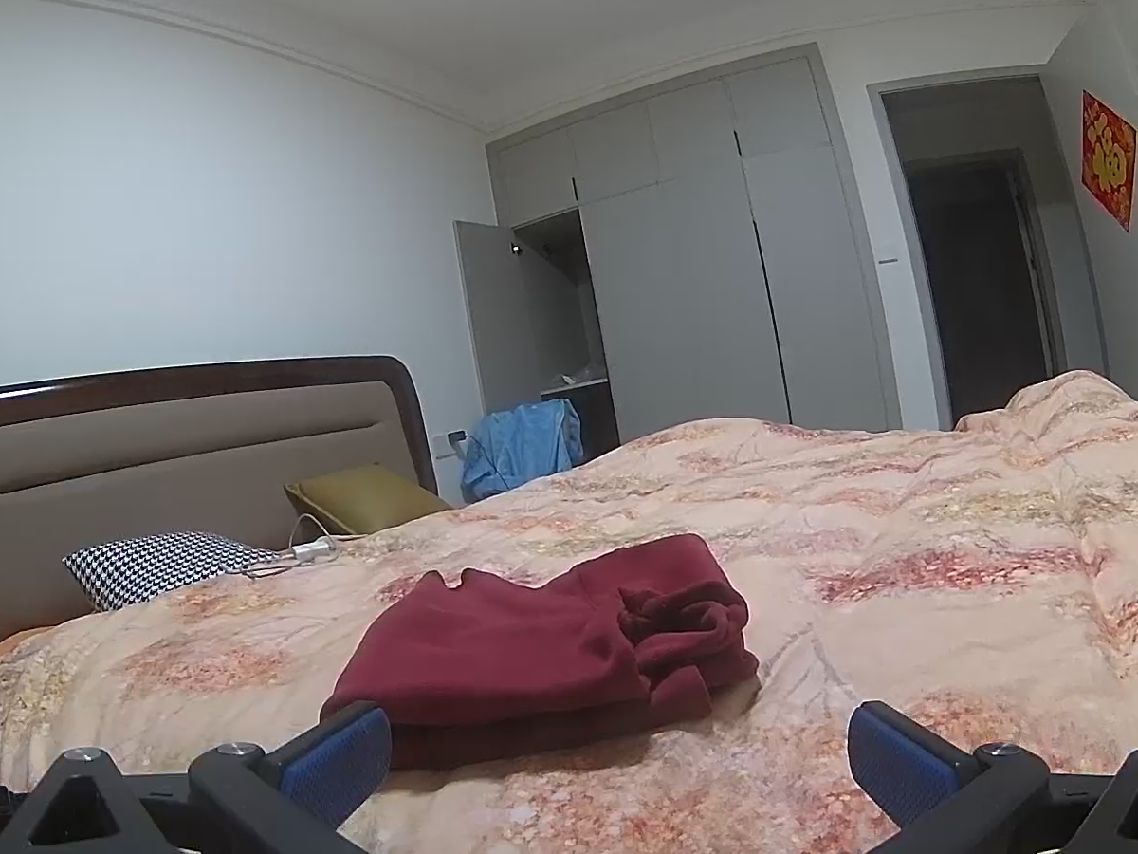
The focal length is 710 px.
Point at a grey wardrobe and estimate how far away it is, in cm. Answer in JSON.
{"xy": [734, 295], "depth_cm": 304.4}
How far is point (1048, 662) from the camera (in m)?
0.310
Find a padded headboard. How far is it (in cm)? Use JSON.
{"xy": [223, 436], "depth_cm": 174.3}
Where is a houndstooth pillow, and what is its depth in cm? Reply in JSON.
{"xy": [134, 569], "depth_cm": 116.9}
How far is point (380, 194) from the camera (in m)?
2.668
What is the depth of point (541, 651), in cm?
39.8
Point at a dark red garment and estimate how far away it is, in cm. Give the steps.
Location: (486, 668)
Edge pixels: (335, 687), (746, 619)
Span in pixels = √((746 - 335)² + (687 - 619)²) = 417 px
Real span ≈ 22.9 cm
Distance = focal length · real span / span in pixels = 710 · 22.9 / 417 = 39.0 cm
